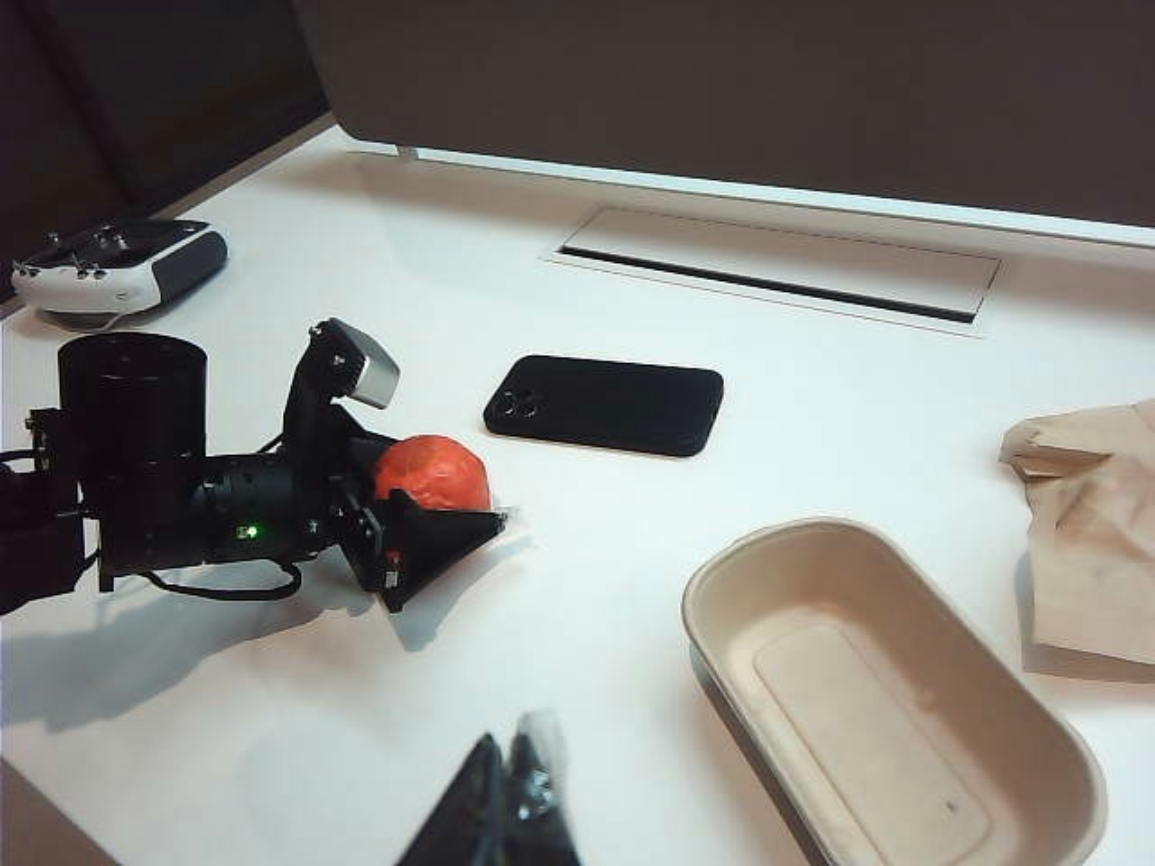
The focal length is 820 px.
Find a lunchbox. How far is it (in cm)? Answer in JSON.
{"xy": [793, 536], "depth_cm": 42.4}
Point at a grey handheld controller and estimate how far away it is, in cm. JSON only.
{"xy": [116, 262], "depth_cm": 78.6}
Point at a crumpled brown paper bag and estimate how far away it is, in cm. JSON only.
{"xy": [1094, 525], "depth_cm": 43.0}
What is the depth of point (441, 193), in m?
0.92
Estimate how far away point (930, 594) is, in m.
0.38
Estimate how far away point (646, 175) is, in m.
0.86
